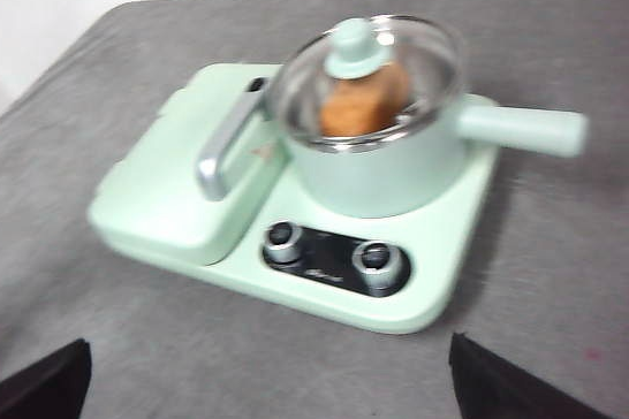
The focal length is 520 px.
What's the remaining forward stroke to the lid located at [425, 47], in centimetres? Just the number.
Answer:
35.3
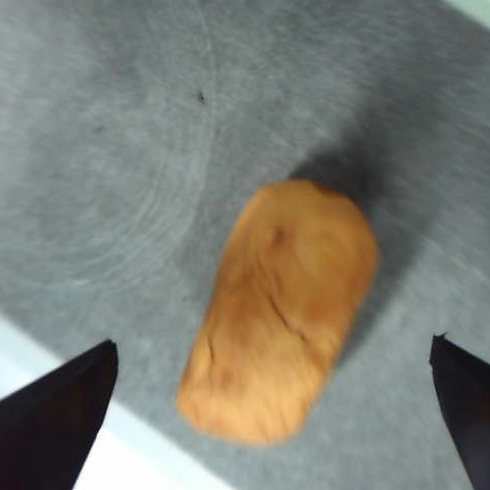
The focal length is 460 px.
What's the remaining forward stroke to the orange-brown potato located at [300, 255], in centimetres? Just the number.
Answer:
1.9
